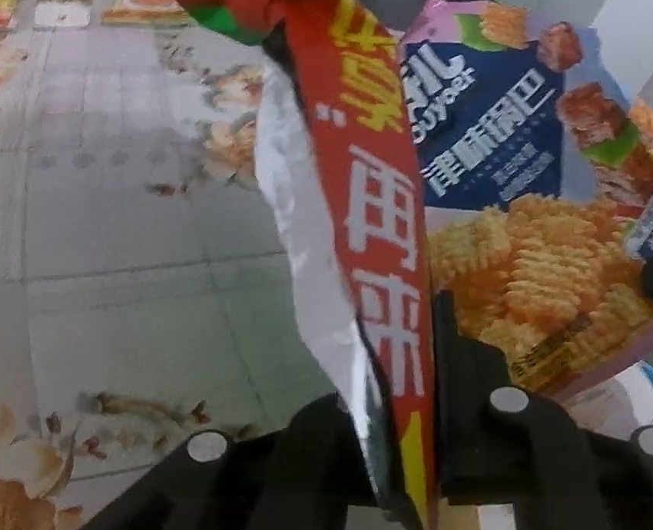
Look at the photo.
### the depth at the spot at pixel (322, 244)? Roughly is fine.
3 inches.

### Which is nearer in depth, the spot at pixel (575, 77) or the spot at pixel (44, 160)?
The spot at pixel (575, 77).

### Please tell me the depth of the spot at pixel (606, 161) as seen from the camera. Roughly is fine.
7 inches.

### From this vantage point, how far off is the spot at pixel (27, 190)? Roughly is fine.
9 inches.

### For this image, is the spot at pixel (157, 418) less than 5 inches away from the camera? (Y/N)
N.

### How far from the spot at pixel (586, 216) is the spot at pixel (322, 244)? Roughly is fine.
7 inches.

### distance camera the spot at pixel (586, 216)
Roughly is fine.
8 inches.

